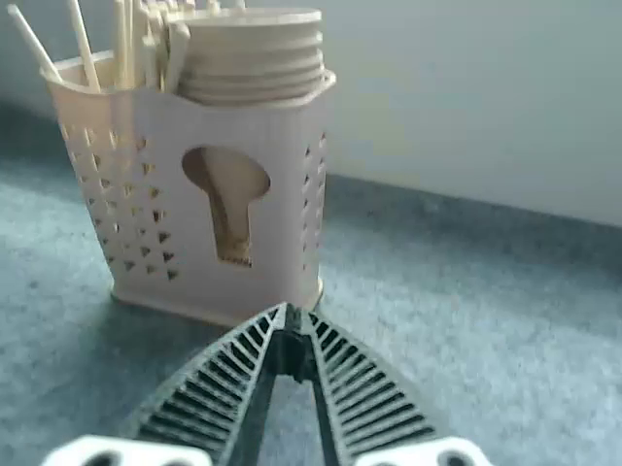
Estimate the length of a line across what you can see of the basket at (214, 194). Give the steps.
True span ≈ 14.0 cm
Edges: (81, 189), (323, 201)
Span in the image = √((323 - 81)² + (201 - 189)²) = 242 px
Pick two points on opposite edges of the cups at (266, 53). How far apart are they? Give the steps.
True span ≈ 6.4 cm
Edges: (186, 60), (321, 49)
Span in the image = √((321 - 186)² + (60 - 49)²) = 135 px
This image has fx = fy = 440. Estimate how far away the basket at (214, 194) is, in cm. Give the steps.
Depth = focal length · true span / span in the image = 440 · 14.0 / 242 = 25.5 cm
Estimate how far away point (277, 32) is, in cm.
18.8
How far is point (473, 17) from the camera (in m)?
0.375
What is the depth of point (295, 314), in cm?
12.5
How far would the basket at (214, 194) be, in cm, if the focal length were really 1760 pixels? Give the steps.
Depth = focal length · true span / span in the image = 1760 · 14.0 / 242 = 101.8 cm
